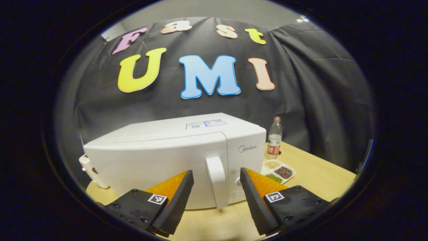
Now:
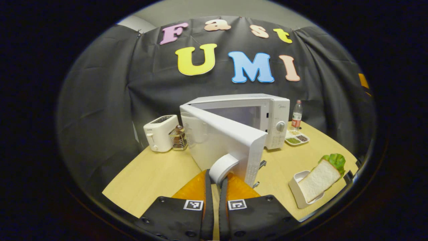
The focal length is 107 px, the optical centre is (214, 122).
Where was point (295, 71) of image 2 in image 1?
[269, 77]
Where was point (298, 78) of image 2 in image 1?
[272, 86]
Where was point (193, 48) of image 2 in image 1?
[139, 56]
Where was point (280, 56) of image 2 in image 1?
[249, 59]
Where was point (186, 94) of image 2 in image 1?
[126, 117]
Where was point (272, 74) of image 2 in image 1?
[237, 83]
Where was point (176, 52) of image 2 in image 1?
[121, 62]
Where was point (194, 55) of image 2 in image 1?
[137, 65]
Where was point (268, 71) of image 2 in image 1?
[233, 79]
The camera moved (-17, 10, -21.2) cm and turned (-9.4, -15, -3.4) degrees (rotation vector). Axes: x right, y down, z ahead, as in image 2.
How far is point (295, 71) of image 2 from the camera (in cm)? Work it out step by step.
Same point in image 1: (269, 77)
Lens distortion: too large to triangulate
Estimated depth: about 68.2 cm
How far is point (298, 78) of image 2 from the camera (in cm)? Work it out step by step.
Same point in image 1: (272, 86)
Lens distortion: too large to triangulate
Estimated depth: about 70.1 cm
